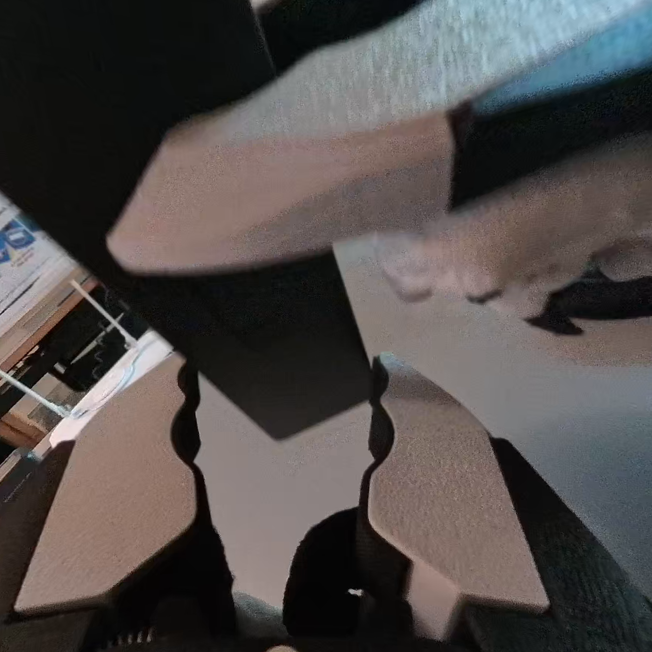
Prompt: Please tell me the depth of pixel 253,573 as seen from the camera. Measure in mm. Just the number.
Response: 207

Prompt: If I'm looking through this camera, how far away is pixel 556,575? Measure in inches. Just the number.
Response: 2.5

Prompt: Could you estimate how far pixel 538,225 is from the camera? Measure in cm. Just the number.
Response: 7.0

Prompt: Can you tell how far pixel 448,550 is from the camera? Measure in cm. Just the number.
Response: 6.5

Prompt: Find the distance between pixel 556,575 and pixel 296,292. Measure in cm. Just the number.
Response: 7.1

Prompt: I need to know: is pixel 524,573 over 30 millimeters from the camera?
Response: yep

